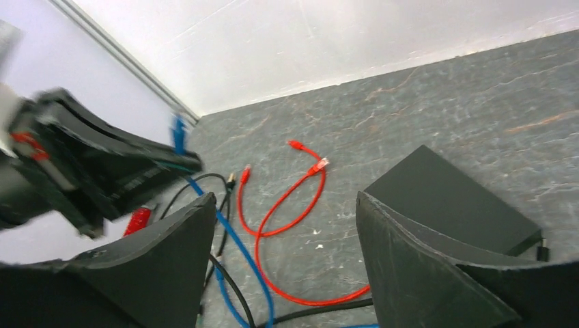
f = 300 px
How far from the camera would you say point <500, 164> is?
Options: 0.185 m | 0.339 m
0.339 m
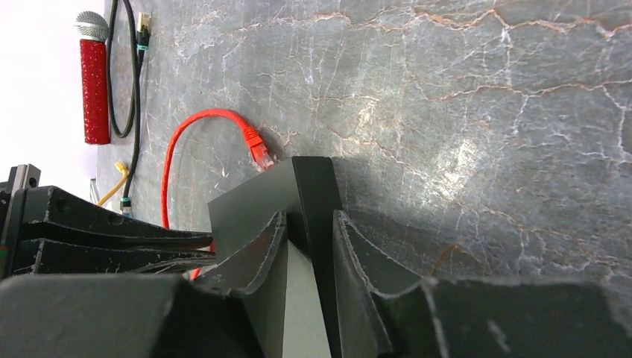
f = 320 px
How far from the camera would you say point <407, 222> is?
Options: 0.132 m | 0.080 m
0.132 m
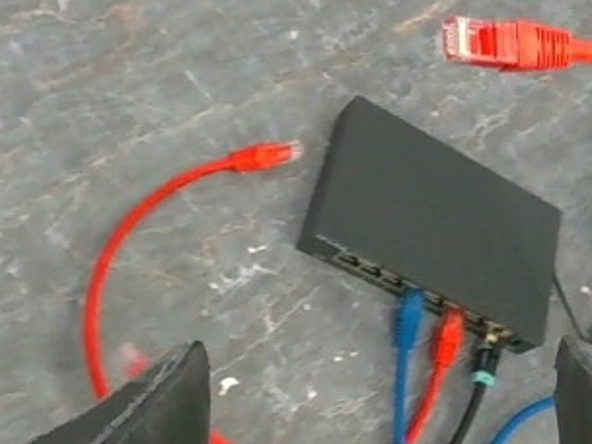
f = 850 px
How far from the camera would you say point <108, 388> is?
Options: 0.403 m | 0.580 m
0.403 m
